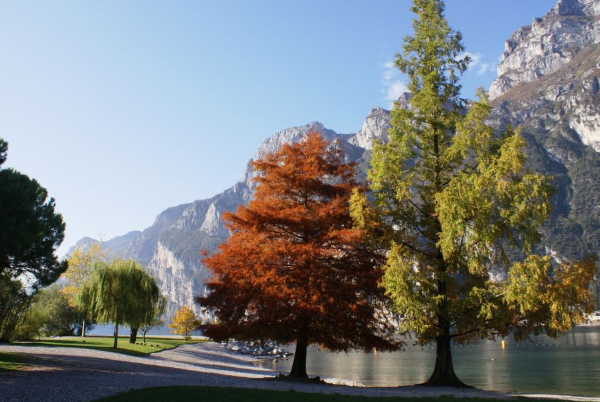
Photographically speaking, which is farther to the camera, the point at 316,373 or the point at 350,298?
the point at 316,373

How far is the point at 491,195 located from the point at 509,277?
9.35 feet

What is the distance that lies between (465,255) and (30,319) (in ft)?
98.8

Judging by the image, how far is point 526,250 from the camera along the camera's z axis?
610 inches

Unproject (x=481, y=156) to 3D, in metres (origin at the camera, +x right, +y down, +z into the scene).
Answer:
(6.89, -1.69, 17.05)

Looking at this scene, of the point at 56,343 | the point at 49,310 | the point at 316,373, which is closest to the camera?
the point at 56,343

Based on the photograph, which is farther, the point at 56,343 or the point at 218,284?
the point at 56,343

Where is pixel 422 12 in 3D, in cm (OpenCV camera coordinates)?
(545, -838, 1986)

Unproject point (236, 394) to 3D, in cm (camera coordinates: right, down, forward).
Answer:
(-172, 526, 1237)

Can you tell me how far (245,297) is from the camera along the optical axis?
18015 mm

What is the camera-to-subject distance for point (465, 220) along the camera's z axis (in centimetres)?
1593

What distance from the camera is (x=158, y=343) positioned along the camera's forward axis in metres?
47.1

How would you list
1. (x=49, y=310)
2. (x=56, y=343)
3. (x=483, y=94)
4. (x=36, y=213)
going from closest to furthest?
(x=36, y=213) → (x=483, y=94) → (x=56, y=343) → (x=49, y=310)

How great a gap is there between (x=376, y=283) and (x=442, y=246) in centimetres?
308

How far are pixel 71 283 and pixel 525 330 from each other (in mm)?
49813

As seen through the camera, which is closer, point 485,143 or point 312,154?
point 485,143

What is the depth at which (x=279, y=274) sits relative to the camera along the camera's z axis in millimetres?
17642

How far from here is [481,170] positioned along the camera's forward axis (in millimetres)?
16349

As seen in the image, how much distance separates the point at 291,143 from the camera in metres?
21.8

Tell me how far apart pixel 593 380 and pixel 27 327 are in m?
40.4

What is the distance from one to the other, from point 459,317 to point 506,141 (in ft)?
22.1

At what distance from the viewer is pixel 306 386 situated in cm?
1688

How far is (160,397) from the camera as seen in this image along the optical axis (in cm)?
1120
